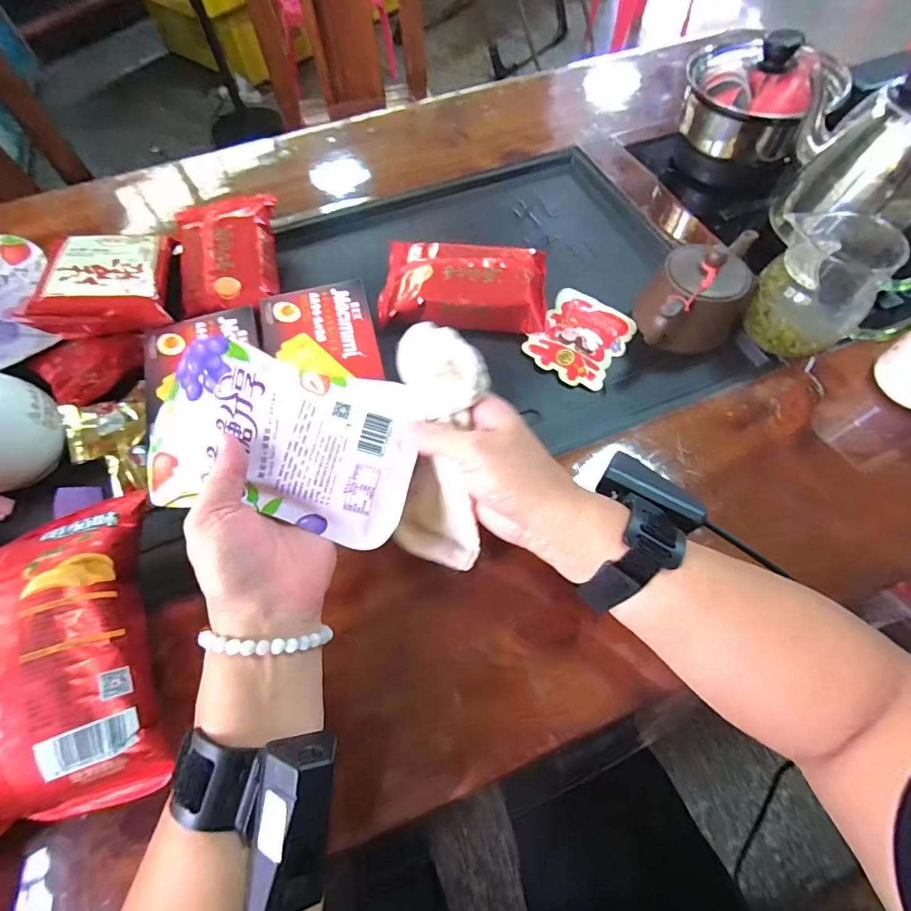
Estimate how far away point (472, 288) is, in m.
0.443
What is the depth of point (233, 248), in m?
0.463
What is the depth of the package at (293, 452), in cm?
29.2
